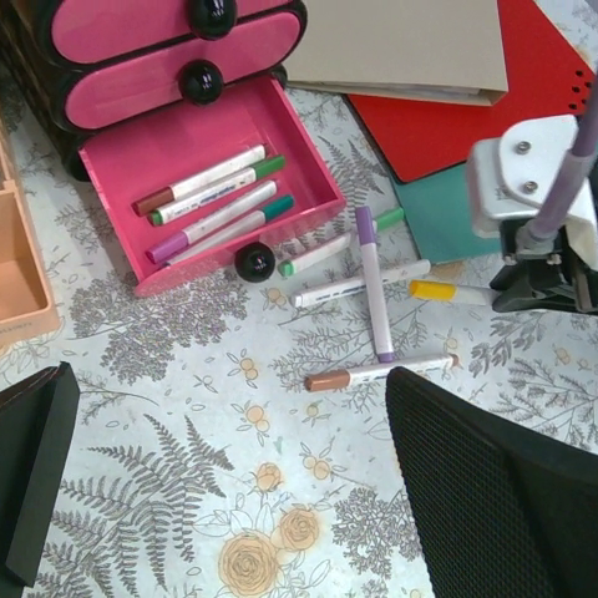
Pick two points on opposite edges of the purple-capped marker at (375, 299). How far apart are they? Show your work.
Actual size ~ 12.3 cm
Opposite edges: (361, 207), (386, 362)
Size in the image = sqrt((386 - 361)**2 + (362 - 207)**2) = 157 px
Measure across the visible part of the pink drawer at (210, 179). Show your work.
Actual size ~ 16.9 cm
Opposite edges: (111, 220), (309, 139)
Size in the image = sqrt((309 - 111)**2 + (220 - 139)**2) = 214 px
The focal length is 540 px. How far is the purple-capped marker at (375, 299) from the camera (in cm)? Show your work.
Depth = focal length * actual size / size in the image = 540 * 12.3 / 157 = 42.3 cm
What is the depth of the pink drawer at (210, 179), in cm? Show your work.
Depth = focal length * actual size / size in the image = 540 * 16.9 / 214 = 42.6 cm
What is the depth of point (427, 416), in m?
0.12
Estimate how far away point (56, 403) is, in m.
0.13
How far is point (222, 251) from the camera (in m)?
0.38
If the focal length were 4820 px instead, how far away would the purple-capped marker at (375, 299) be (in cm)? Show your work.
Depth = focal length * actual size / size in the image = 4820 * 12.3 / 157 = 377.6 cm
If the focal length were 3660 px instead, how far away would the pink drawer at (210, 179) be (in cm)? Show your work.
Depth = focal length * actual size / size in the image = 3660 * 16.9 / 214 = 289.0 cm
